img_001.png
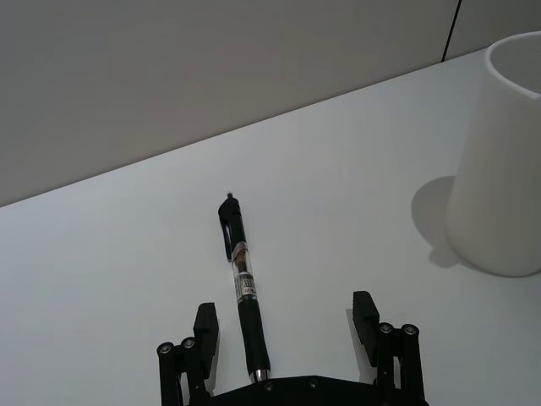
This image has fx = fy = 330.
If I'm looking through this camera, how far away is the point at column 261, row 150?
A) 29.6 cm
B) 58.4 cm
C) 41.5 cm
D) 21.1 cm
A) 29.6 cm
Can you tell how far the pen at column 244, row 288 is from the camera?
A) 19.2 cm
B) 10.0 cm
A) 19.2 cm
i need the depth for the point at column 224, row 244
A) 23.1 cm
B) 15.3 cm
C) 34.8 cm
A) 23.1 cm
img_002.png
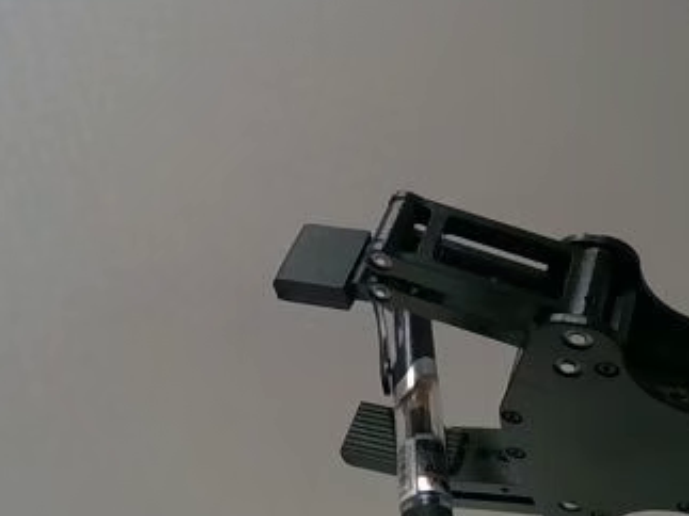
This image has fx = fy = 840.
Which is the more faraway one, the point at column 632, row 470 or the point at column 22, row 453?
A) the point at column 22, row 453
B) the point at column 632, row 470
A) the point at column 22, row 453
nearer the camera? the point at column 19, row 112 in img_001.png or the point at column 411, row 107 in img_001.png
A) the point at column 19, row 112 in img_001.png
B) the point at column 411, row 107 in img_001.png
A) the point at column 19, row 112 in img_001.png
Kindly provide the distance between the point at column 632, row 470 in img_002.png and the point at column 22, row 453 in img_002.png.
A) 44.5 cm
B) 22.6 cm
B) 22.6 cm
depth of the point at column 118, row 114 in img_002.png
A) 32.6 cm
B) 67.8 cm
A) 32.6 cm
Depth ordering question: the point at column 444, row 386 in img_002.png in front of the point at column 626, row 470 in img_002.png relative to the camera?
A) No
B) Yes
A) No
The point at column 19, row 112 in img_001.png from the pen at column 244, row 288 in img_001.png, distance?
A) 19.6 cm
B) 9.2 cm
A) 19.6 cm
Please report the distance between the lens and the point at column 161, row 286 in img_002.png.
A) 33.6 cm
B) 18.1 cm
A) 33.6 cm
